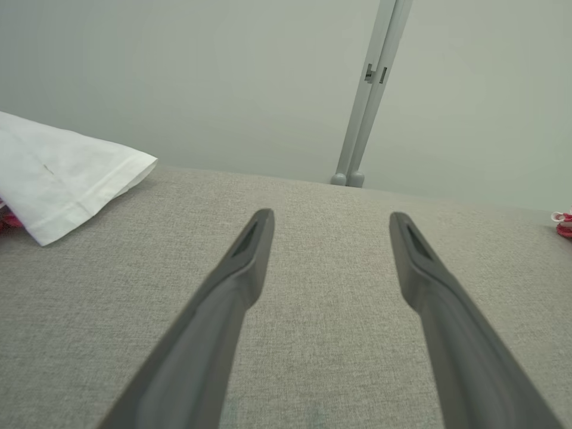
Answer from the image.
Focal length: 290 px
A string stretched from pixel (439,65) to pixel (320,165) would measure 344 mm.
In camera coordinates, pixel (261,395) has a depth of 160 mm.
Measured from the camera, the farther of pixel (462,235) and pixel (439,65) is pixel (439,65).
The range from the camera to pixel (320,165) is 692 mm.
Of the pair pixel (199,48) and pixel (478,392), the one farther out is pixel (199,48).
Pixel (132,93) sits 572 mm from the camera.
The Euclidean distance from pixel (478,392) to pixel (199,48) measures 621 mm.
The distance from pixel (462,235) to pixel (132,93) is 610 mm.
